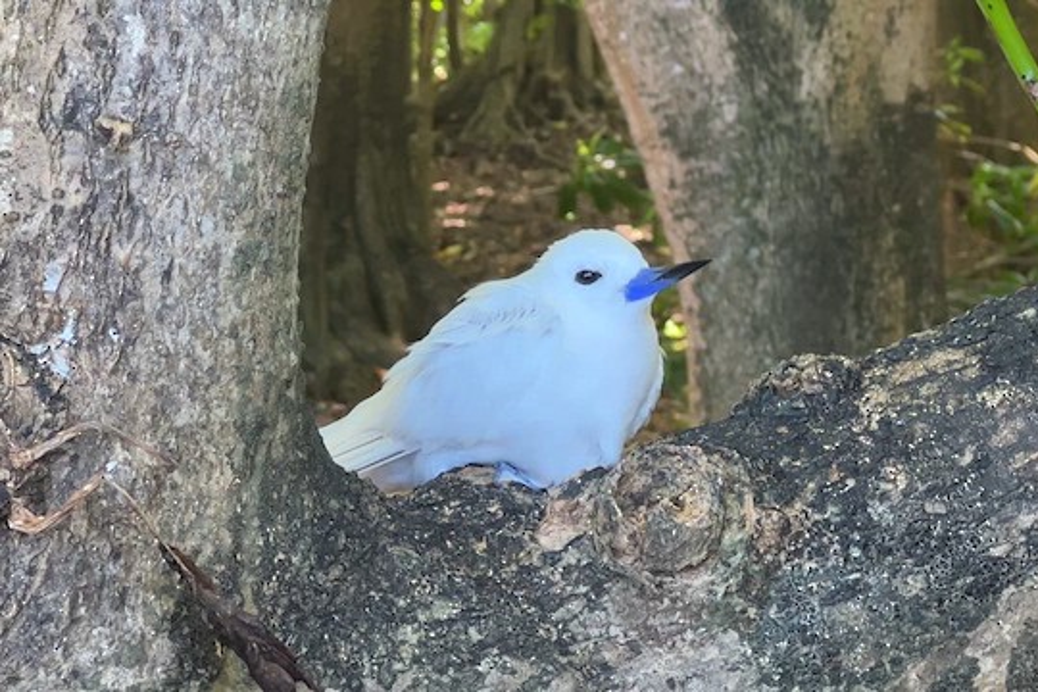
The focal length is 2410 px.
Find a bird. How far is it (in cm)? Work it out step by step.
Position in the image: (521, 375)
Endpoints: (345, 468), (706, 264)
Apparent size = √((706 − 345)² + (468 − 264)²) = 415 px
True size ≈ 25.0 cm
Distance from the camera = focal length × true size / apparent size = 2410 × 25.0 / 415 = 145.2 cm
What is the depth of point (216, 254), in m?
1.125
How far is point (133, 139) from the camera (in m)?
1.106
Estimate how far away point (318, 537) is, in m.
1.179
